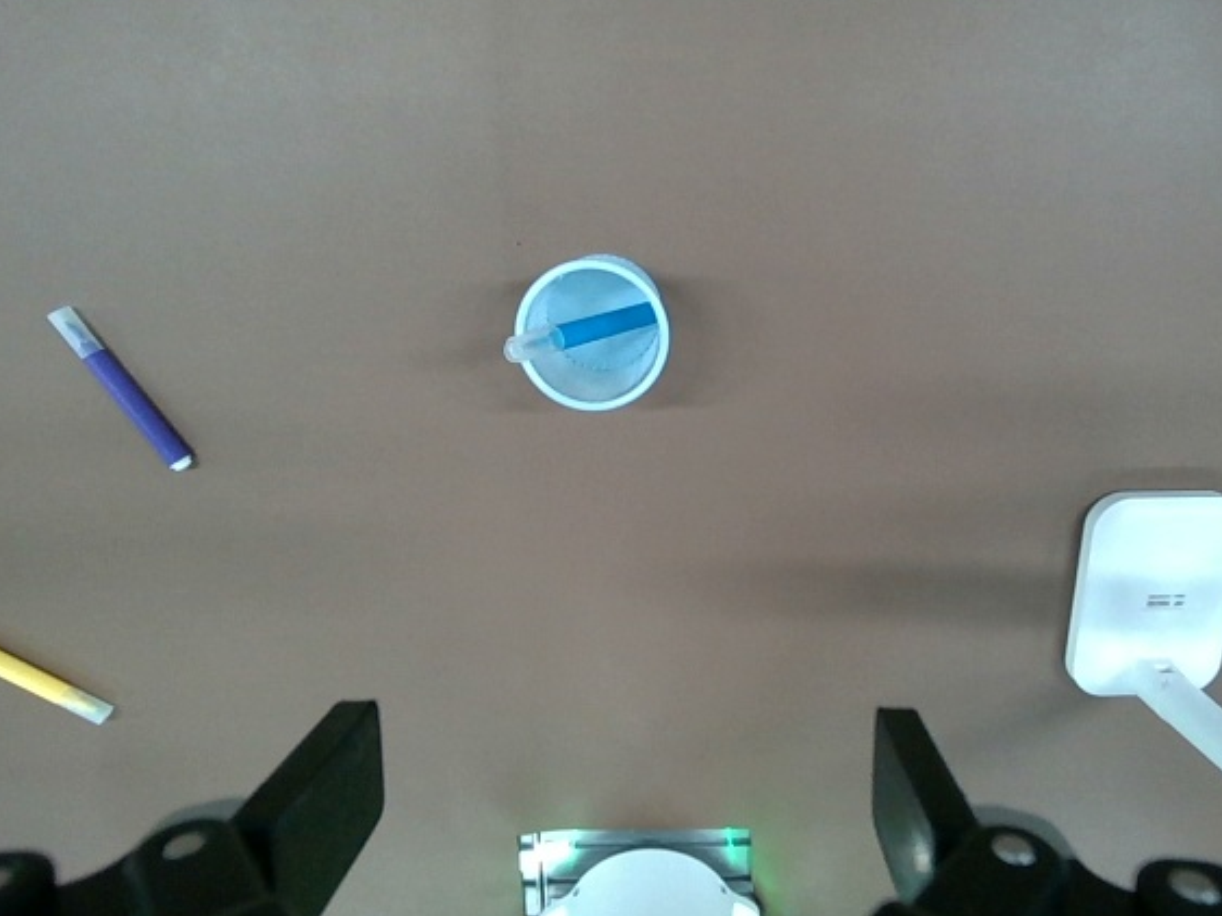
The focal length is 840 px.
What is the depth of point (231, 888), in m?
0.098
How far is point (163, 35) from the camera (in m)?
0.534
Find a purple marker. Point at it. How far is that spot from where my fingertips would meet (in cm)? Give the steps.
Where the fingertips would meet: pixel (635, 728), depth ≈ 16.4 cm
Purple marker: pixel (100, 359), depth ≈ 58.2 cm
Forward = object depth − fingertip depth = 58.2 − 16.4 = 41.8 cm
Right of the fingertips ≈ -40.2 cm
Down from the fingertips ≈ -10.4 cm
Straight-line distance = √(forward² + right² + down²) = √(41.8² + (-40.2)² + (-10.4)²) = 58.9 cm
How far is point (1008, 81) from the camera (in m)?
0.553
